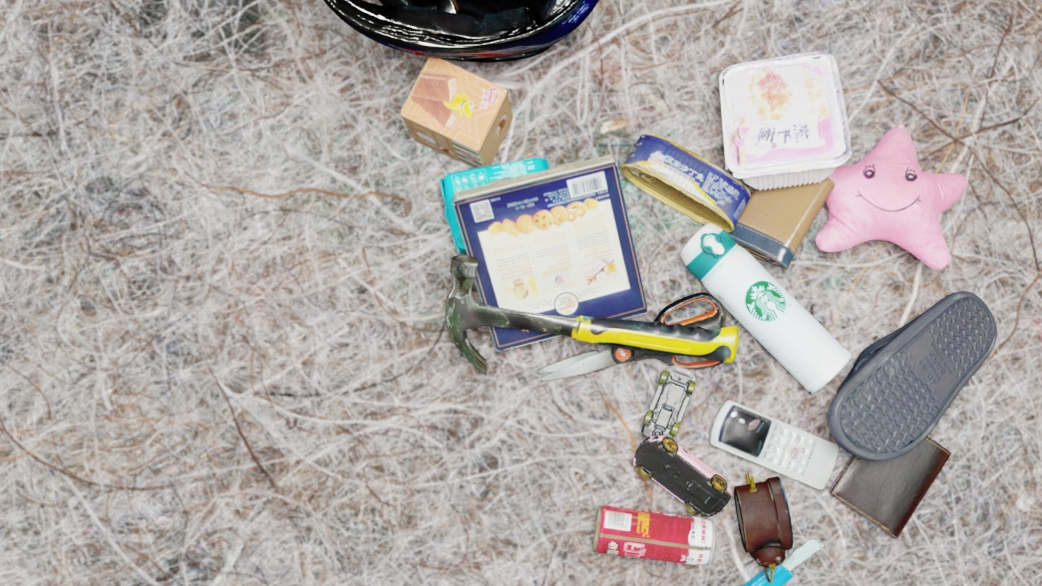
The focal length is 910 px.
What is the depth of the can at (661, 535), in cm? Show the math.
Edge pixels: (595, 528), (714, 543)
Actual span parallel to the image plane ≈ 13.5 cm
Span in pixels = √((714 - 595)² + (543 - 528)²) = 120 px
Depth = focal length · actual span / span in pixels = 910 · 13.5 / 120 = 102.4 cm
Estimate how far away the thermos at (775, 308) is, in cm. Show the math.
Edge pixels: (692, 235), (834, 378)
Actual span parallel to the image plane ≈ 23.0 cm
Span in pixels = √((834 - 692)² + (378 - 235)²) = 202 px
Depth = focal length · actual span / span in pixels = 910 · 23.0 / 202 = 103.6 cm
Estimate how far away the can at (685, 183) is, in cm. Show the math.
Edge pixels: (631, 151), (740, 213)
Actual span parallel to the image plane ≈ 14.5 cm
Span in pixels = √((740 - 631)² + (213 - 151)²) = 125 px
Depth = focal length · actual span / span in pixels = 910 · 14.5 / 125 = 105.6 cm
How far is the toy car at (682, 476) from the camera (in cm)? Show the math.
Edge pixels: (639, 444), (724, 508)
Actual span parallel to the image plane ≈ 12.1 cm
Span in pixels = √((724 - 639)² + (508 - 444)²) = 106 px
Depth = focal length · actual span / span in pixels = 910 · 12.1 / 106 = 103.9 cm
